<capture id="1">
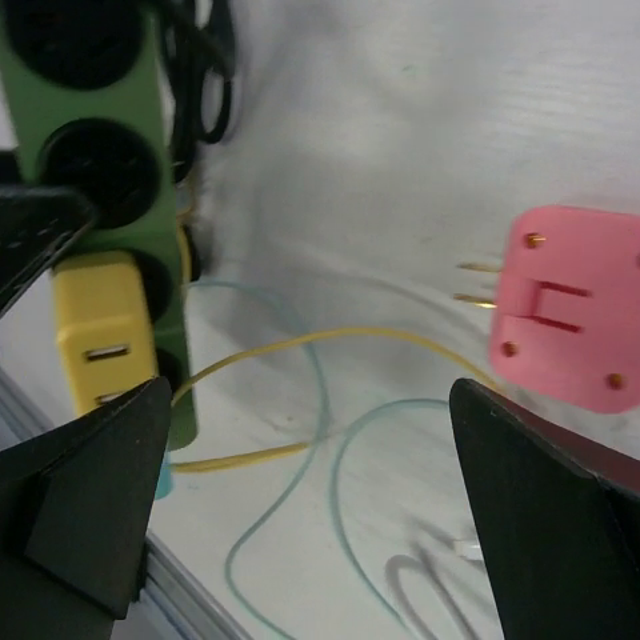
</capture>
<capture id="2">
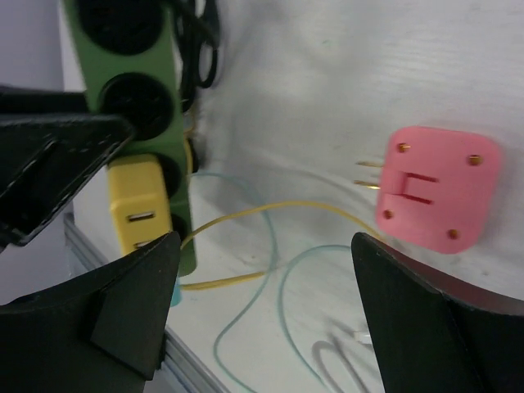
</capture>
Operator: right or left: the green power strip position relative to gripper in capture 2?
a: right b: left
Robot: b
